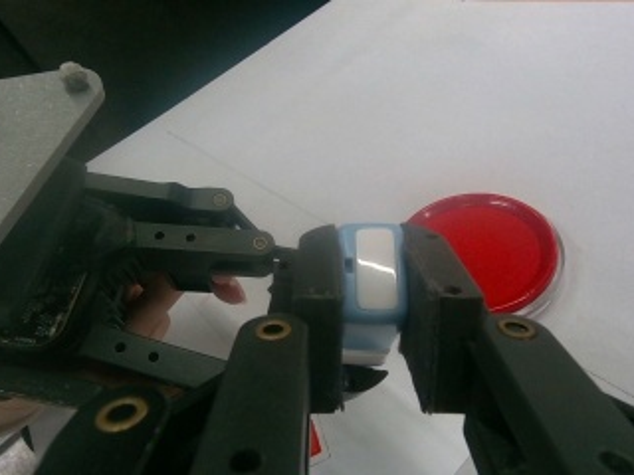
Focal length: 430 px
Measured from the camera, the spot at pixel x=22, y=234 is 116 mm away.
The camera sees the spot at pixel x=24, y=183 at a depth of 87 mm.
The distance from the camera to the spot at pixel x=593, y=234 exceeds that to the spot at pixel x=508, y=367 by 137 mm.
